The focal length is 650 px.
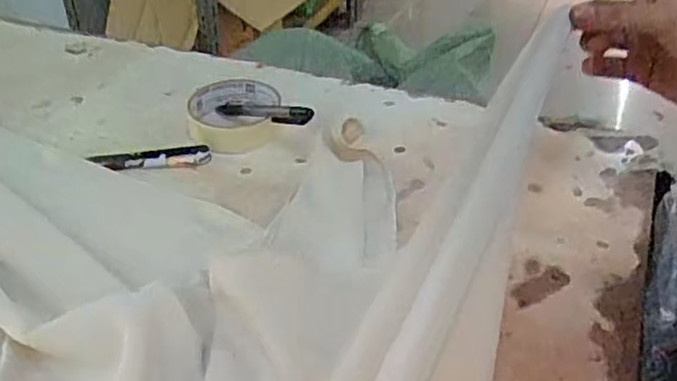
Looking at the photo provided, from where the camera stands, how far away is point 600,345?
374 millimetres

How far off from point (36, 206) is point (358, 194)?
0.242 meters

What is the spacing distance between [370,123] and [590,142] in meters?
0.180

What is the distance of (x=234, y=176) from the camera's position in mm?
516

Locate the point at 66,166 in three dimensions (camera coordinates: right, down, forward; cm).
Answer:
(-22.4, -2.0, 52.6)

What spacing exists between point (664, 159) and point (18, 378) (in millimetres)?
476

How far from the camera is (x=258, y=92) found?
0.585m

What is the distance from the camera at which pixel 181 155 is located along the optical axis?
1.717 ft

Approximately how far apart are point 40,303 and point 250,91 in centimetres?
26.8

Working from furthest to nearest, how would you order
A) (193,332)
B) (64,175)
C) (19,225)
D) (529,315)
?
(64,175)
(19,225)
(529,315)
(193,332)

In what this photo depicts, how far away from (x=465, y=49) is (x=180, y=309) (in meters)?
0.729

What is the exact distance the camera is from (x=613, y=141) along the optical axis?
53.1 centimetres

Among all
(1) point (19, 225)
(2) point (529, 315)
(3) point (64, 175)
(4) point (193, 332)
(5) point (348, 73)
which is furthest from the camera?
(5) point (348, 73)

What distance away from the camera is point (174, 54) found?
0.694m

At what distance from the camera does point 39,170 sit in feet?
1.715

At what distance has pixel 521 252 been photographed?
432 millimetres

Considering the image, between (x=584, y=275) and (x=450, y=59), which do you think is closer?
(x=584, y=275)

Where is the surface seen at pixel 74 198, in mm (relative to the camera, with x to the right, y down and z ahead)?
(-203, 6, 493)

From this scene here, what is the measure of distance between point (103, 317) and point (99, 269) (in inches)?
3.62

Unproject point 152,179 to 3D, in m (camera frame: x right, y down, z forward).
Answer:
(-0.148, -0.009, 0.510)

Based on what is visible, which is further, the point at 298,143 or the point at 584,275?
the point at 298,143

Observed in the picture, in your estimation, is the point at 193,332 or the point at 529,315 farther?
the point at 529,315

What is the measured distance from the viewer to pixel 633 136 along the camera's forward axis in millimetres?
535
